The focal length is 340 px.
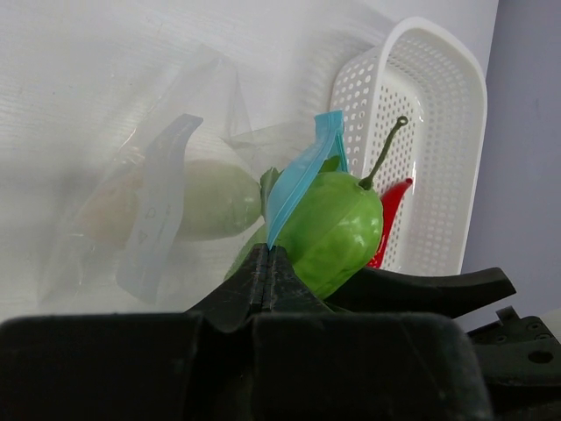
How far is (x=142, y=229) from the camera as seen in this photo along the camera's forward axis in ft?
0.906

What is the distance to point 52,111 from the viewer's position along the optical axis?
0.774ft

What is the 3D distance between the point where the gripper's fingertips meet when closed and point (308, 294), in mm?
60

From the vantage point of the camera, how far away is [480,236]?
66.8 centimetres

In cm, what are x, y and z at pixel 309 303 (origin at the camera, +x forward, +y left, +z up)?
(8.5, -0.7, -2.2)

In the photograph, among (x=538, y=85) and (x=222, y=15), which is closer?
(x=222, y=15)

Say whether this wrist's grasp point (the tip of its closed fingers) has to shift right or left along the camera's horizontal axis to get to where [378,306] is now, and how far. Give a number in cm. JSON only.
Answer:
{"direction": "right", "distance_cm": 6.0}

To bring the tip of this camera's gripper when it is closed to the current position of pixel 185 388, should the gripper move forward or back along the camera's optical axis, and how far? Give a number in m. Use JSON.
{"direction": "back", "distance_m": 0.114}

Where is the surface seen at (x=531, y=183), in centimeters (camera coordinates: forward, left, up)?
(60.6, -44.4, 5.6)

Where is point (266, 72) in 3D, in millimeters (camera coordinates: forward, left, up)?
(337, 16, 141)

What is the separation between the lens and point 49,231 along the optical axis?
0.804ft

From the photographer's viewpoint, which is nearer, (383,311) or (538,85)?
(383,311)

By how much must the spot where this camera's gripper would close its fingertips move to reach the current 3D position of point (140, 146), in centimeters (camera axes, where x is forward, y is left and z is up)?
(12.3, 10.8, 7.1)

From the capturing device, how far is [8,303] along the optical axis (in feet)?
0.776

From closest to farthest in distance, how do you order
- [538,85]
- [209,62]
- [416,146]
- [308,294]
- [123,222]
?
[308,294]
[123,222]
[209,62]
[416,146]
[538,85]

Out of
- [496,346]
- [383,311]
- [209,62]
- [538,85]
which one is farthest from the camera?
[538,85]

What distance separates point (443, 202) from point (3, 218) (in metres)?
0.490

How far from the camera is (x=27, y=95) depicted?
226mm

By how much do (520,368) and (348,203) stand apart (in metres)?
0.083

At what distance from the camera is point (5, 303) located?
23.6 centimetres

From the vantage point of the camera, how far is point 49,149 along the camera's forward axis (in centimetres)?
23.8

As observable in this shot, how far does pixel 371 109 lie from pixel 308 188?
0.198 m

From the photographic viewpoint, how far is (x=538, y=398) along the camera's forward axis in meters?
0.115

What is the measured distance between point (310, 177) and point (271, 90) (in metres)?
0.221

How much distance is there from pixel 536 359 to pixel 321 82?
33.0 centimetres

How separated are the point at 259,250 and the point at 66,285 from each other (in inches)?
7.90
